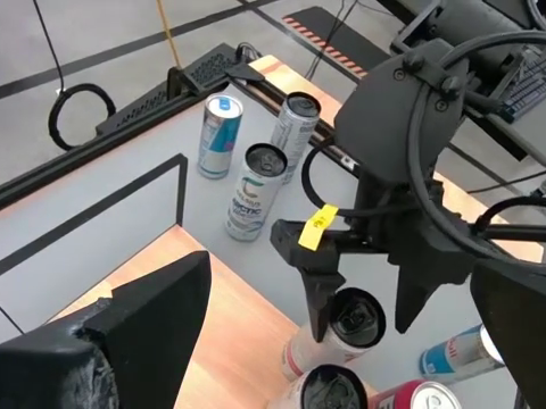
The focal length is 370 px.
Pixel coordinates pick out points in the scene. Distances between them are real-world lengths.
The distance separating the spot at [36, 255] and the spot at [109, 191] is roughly 0.255 m.
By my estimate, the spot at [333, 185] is 0.663 m from the camera.
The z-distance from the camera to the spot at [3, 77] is 1.739 m.
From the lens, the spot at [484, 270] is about 0.093 m away.
